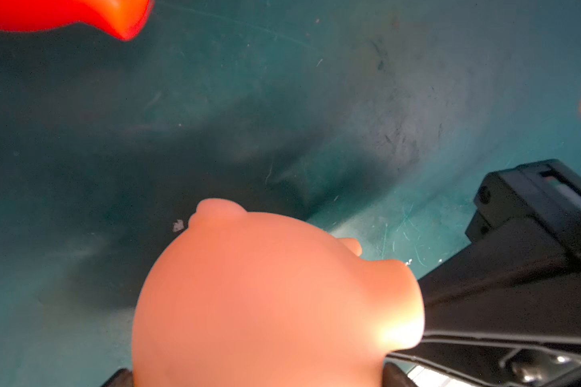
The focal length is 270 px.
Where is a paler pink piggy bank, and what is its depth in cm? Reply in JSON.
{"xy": [295, 383], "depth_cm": 7.8}
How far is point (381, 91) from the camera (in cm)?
16.6
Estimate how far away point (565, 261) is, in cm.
10.3
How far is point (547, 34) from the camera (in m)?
0.205
